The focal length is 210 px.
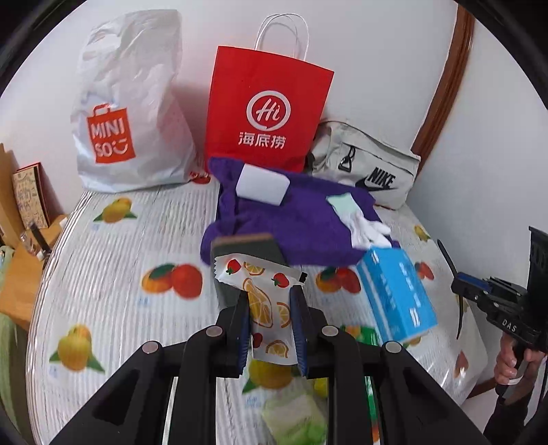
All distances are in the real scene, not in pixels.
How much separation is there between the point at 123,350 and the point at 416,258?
575 mm

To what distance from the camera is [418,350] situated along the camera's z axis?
0.248 meters

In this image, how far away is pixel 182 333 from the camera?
0.210m

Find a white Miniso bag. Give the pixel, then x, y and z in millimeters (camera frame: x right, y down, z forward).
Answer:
(127, 113), at (-205, -178, 210)

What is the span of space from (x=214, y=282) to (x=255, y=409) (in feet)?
0.534

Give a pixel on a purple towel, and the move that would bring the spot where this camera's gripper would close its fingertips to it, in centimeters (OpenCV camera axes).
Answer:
(301, 219), offset (5.9, -6.8, 25.7)

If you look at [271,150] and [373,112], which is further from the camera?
[373,112]

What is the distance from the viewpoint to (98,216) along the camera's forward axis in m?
0.277

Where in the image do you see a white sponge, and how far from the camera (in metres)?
[261, 184], 0.347 metres

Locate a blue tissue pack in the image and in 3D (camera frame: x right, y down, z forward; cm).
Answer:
(393,294), at (17.3, 8.0, 25.2)

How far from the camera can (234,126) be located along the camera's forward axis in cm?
36.3

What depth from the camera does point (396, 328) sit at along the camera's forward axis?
0.233 metres

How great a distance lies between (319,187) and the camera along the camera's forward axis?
45.8 cm

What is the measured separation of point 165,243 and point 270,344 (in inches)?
9.64

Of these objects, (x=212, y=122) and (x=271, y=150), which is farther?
(x=271, y=150)

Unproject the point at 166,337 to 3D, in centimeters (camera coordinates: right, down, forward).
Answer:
(-11.9, 11.4, 20.0)

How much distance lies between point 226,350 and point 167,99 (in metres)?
0.338

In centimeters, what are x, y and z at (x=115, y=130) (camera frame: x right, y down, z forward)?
(-23.2, -16.0, 22.2)

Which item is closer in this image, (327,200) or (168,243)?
(168,243)

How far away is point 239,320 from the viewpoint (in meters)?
0.085

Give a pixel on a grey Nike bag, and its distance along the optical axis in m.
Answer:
(366, 167), 0.449 m

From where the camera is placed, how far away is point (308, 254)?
1.003ft

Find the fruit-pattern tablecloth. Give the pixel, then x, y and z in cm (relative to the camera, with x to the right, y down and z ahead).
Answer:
(113,274), at (-21.6, 5.0, 22.8)
